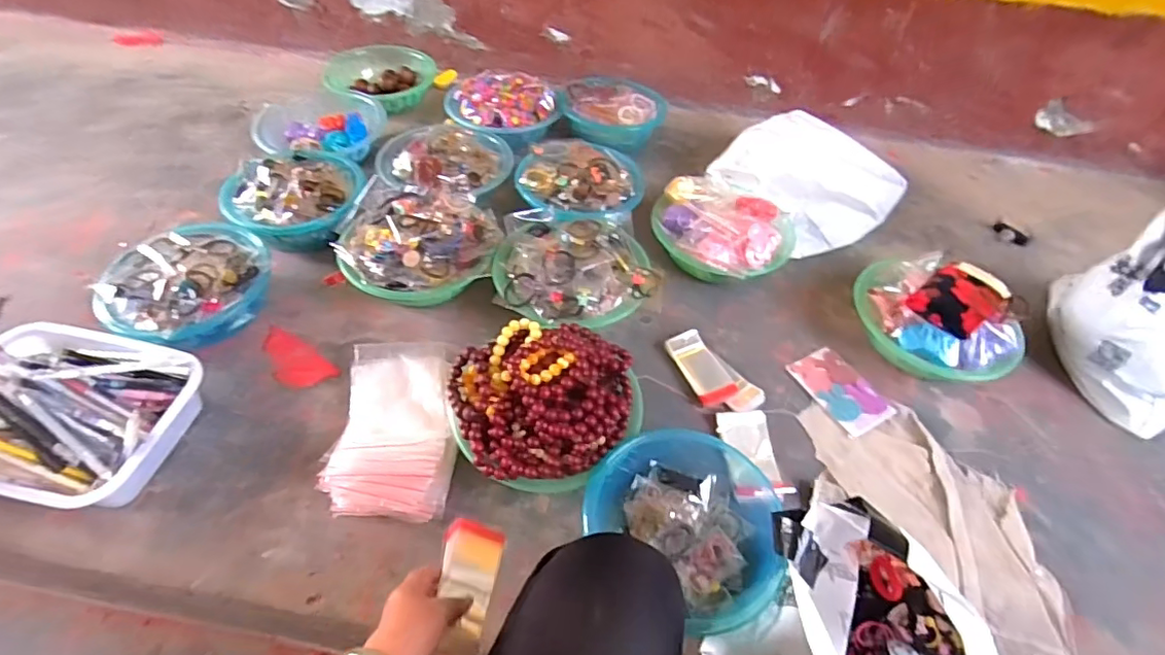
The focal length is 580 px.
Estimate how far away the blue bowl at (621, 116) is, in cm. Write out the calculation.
Opposite edges: (564, 89), (663, 122)
Physical size ≈ 22.3 cm
Size in pixels = √((663 − 564)² + (122 − 89)²) = 104 px
Distance from the camera = focal length × physical size / size in pixels = 580 × 22.3 / 104 = 124.4 cm
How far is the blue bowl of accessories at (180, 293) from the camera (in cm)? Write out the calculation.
Opposite edges: (92, 313), (271, 254)
Physical size ≈ 27.6 cm
Size in pixels = √((271 − 92)² + (313 − 254)²) = 188 px
Distance from the camera = focal length × physical size / size in pixels = 580 × 27.6 / 188 = 85.1 cm
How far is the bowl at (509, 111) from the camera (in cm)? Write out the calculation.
Opposite edges: (444, 111), (560, 111)
Physical size ≈ 24.1 cm
Size in pixels = 560 − 444 = 116 px
Distance from the camera = focal length × physical size / size in pixels = 580 × 24.1 / 116 = 120.5 cm
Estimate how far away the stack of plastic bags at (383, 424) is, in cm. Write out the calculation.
Opposite edges: (400, 342), (401, 520)
Physical size ≈ 22.9 cm
Size in pixels = √((401 − 400)² + (520 − 342)²) = 178 px
Distance from the camera = focal length × physical size / size in pixels = 580 × 22.9 / 178 = 74.6 cm
